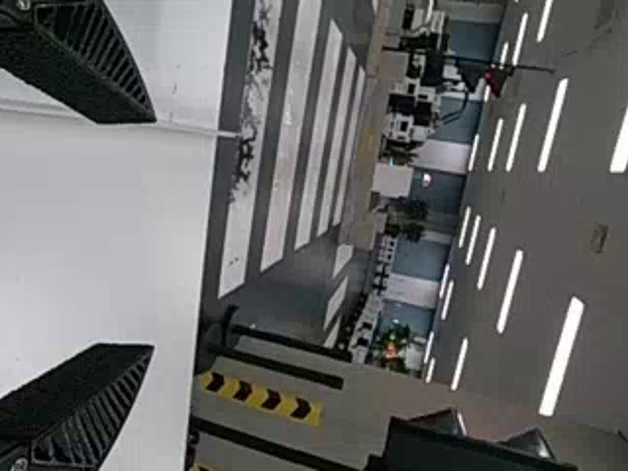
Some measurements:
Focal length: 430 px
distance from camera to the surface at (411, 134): 925 cm
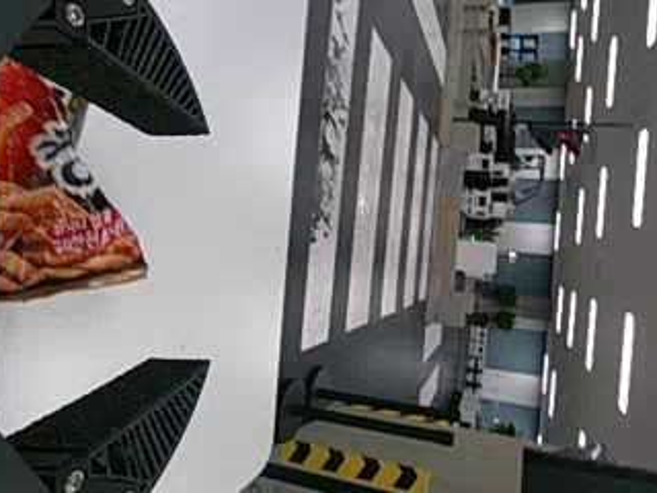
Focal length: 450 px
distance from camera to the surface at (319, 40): 245 cm
